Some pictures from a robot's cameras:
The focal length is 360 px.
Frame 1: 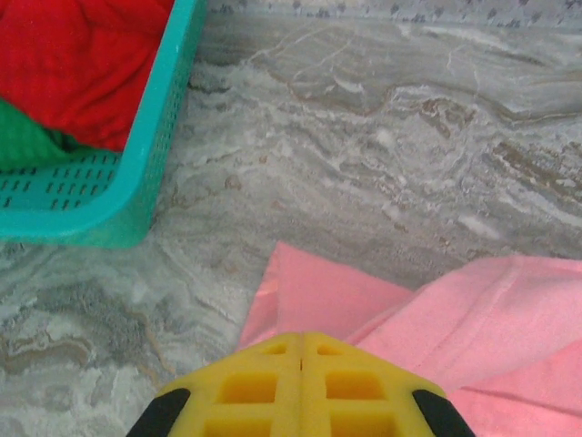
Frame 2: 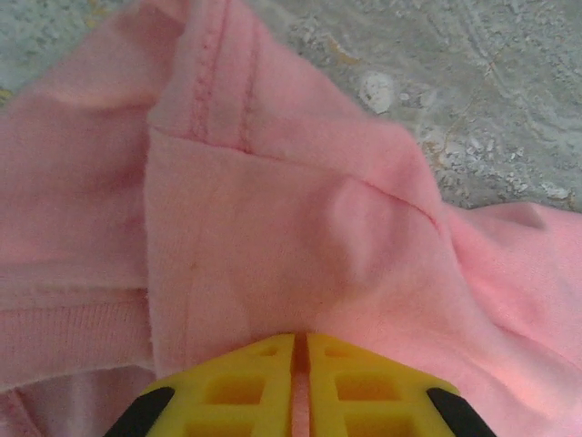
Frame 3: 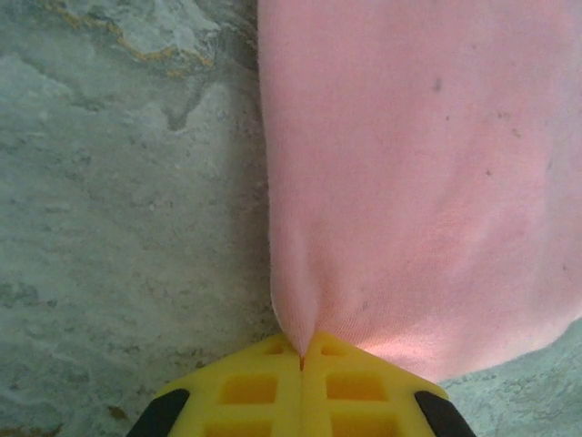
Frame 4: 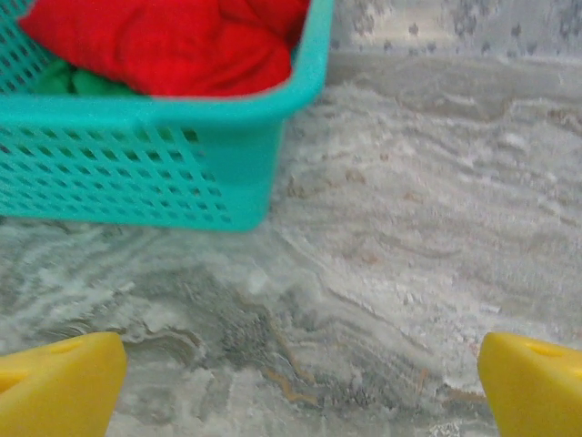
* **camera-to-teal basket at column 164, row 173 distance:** 170 mm.
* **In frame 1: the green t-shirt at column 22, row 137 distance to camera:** 266 mm.
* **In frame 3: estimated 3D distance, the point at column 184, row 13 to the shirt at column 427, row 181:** 76 mm.
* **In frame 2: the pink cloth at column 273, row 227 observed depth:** 84 mm.
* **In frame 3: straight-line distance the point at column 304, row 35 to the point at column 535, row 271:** 124 mm.
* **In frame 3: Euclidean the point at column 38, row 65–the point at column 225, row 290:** 56 mm.
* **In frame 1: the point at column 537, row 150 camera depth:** 318 mm.
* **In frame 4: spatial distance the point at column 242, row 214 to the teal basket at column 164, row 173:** 49 mm.
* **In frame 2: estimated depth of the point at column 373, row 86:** 92 mm.
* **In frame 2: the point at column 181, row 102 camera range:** 71 mm.
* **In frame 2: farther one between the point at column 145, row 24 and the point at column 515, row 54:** The point at column 515, row 54.
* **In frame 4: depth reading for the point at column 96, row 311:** 188 mm.
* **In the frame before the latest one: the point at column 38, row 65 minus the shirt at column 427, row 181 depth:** -44 mm.
